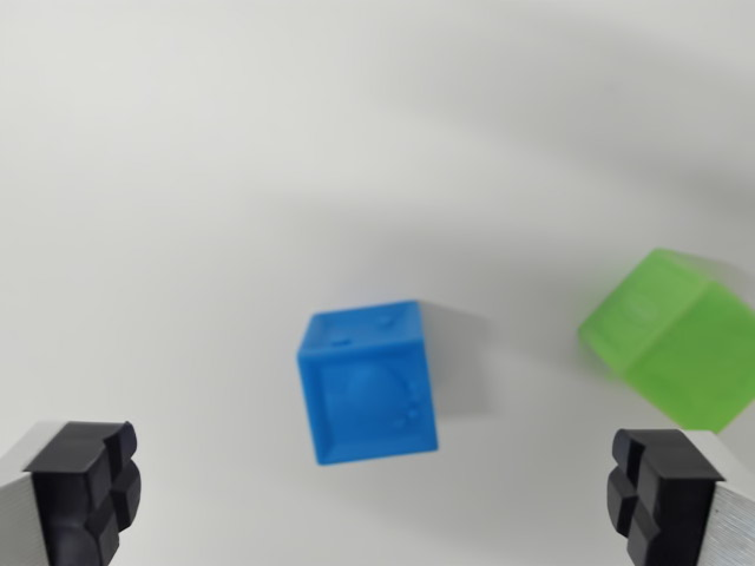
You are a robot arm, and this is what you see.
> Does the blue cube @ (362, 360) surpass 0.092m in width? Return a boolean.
False
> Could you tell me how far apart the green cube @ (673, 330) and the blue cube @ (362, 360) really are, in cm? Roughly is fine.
Close to 13cm.
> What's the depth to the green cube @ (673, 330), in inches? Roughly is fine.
Its depth is about 10in.
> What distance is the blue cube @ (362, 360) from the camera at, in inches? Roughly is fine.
Approximately 10in.
